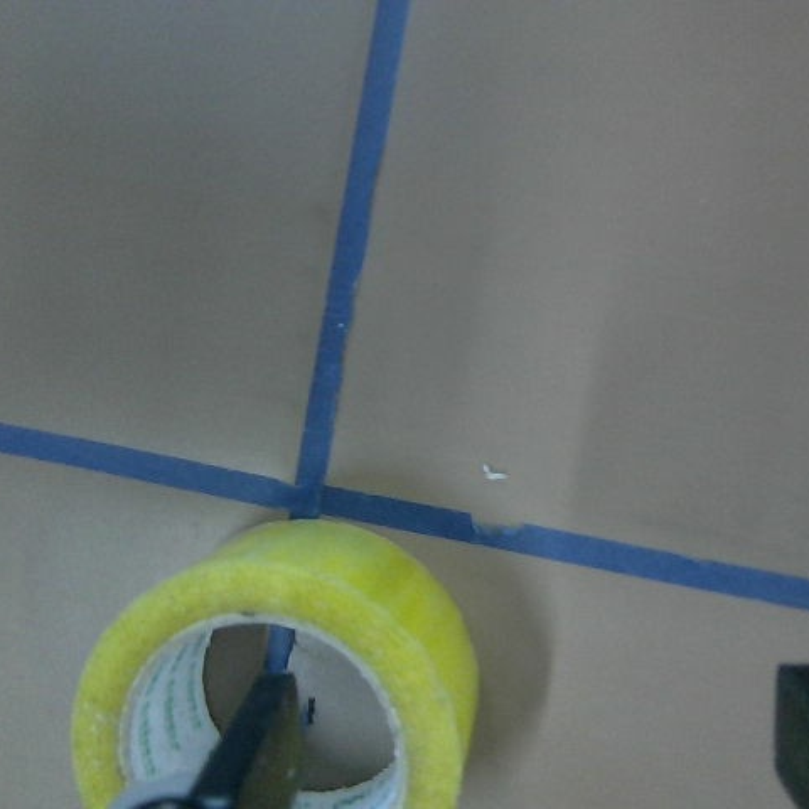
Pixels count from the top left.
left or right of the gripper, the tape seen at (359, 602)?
Left
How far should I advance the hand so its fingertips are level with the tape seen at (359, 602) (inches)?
Approx. 1.7 inches
